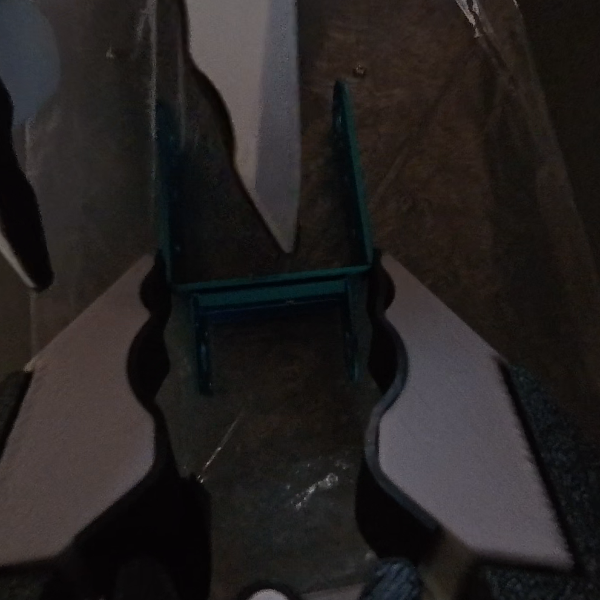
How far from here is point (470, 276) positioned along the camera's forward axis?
0.158 m

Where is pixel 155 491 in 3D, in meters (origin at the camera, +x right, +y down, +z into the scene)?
(-0.021, 0.028, 0.068)

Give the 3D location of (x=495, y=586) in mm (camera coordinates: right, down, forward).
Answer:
(23, 35, 60)

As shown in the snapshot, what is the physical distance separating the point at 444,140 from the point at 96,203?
119 mm

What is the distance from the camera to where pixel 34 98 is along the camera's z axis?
142 millimetres

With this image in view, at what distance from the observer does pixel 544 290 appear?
0.158m

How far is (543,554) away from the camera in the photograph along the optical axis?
0.208 feet

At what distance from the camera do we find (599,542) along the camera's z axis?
6.5 cm

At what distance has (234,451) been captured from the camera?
0.466ft

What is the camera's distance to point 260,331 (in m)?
0.151

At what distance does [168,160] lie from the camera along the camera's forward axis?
0.144 meters

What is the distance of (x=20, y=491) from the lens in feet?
0.217

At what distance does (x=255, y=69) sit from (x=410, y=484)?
0.082m

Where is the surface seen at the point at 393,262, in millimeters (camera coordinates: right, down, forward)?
(23, -9, 126)
